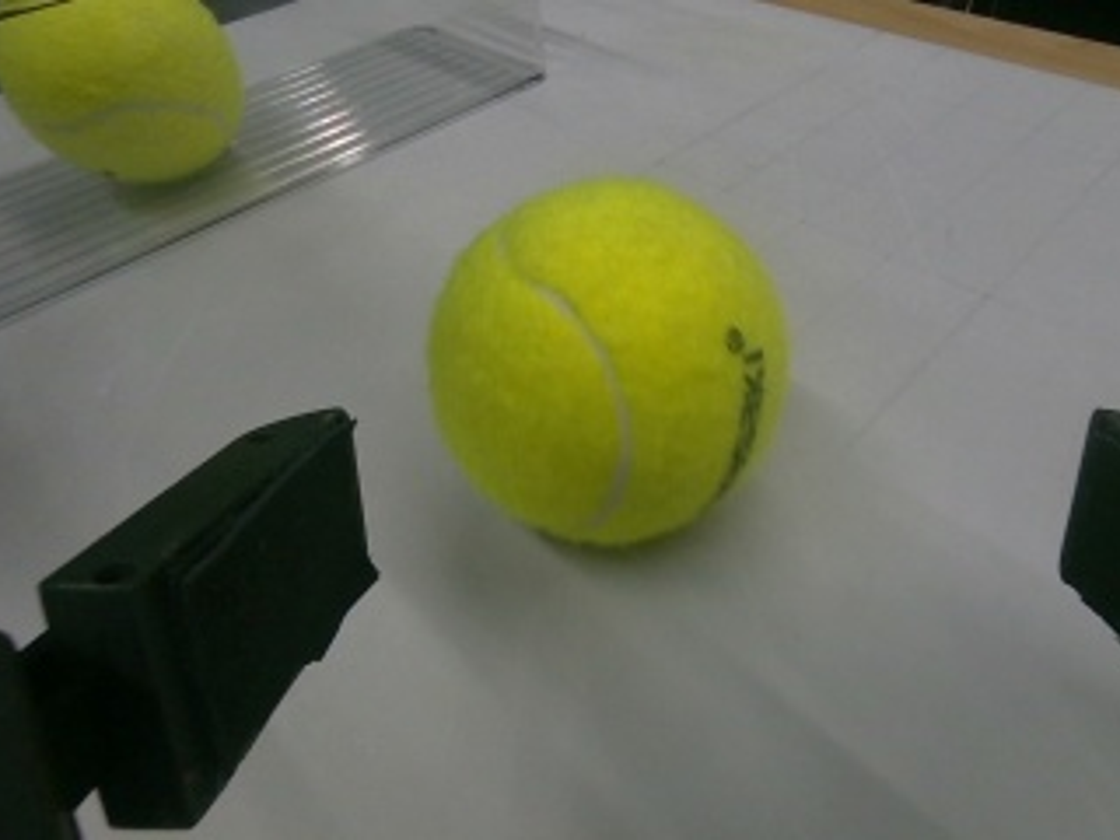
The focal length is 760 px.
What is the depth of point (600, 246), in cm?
11.9
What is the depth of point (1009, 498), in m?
0.159
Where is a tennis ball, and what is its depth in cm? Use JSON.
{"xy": [607, 330], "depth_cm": 11.4}
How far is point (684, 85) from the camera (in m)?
0.305
